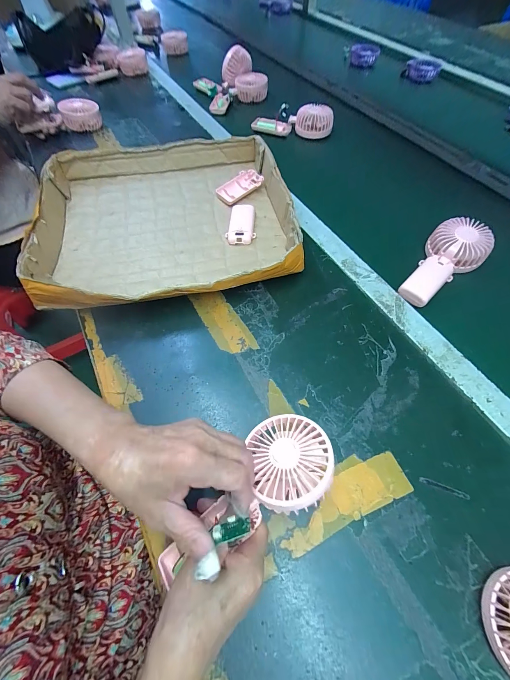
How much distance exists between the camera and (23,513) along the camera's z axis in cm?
19.9

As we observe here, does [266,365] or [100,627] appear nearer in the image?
[100,627]

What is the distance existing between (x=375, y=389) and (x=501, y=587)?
0.658 ft

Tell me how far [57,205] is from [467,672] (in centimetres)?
81.4

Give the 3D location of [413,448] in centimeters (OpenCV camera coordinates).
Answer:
(18.2, 12.5, 32.0)

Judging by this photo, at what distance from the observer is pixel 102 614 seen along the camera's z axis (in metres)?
0.24

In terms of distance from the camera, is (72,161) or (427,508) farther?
(72,161)

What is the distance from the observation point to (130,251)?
489 millimetres

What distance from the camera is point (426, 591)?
259mm

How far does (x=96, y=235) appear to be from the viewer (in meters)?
0.51

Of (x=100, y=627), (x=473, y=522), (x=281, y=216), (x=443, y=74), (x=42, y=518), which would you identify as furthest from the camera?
(x=443, y=74)

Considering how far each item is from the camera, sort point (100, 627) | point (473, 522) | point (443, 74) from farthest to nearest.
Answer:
point (443, 74) > point (473, 522) > point (100, 627)

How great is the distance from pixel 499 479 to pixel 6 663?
0.43 m

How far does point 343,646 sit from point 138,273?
50.3 centimetres

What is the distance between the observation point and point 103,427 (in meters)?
0.23

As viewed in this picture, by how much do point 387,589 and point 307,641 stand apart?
0.09 m

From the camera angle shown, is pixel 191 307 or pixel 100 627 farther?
pixel 191 307

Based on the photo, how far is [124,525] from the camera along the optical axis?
0.29 m

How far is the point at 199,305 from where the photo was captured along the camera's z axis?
1.384ft

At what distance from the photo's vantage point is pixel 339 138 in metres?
0.70

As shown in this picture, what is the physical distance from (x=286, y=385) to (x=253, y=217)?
13.03 inches

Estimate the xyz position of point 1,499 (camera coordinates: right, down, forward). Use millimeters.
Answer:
(-173, 109, 190)

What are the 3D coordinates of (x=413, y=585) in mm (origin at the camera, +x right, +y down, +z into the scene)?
(148, 230, 260)
